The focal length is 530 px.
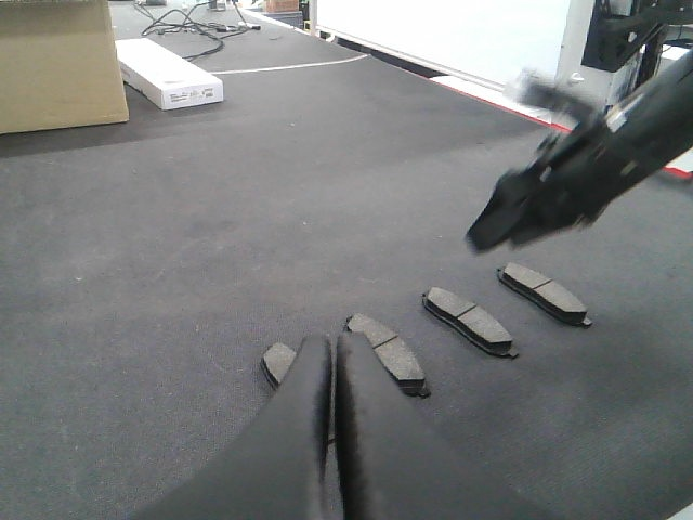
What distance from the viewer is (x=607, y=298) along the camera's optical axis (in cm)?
58.2

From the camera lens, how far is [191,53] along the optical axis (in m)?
1.668

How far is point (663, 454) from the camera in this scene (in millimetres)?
415

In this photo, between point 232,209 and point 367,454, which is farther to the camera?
point 232,209

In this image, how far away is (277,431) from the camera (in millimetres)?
84

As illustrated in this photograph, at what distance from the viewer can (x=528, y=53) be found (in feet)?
3.796

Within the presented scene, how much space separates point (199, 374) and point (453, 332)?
0.802 ft

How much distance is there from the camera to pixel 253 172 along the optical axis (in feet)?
2.840

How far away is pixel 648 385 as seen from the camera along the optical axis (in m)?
0.474

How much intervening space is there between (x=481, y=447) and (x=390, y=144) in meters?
0.664

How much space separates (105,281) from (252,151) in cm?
42.3

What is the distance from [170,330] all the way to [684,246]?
0.627 m

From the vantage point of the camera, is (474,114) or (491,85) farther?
(491,85)

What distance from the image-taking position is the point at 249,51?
67.49 inches

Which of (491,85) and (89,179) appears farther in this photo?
(491,85)

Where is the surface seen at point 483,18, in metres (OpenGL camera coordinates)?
(0.349, 0.512, -1.257)

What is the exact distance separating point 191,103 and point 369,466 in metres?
1.180

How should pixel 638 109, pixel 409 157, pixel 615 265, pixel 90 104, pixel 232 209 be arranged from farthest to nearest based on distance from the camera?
pixel 90 104 → pixel 409 157 → pixel 232 209 → pixel 615 265 → pixel 638 109

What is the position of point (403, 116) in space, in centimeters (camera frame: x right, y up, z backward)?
(14.8, 25.8, -113.8)

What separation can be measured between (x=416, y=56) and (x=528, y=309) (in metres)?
1.112

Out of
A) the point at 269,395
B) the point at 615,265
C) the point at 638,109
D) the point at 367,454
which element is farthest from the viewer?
the point at 615,265

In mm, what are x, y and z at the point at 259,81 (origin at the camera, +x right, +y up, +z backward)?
(-191, 399, -1372)

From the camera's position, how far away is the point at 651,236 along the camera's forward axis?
2.289 ft
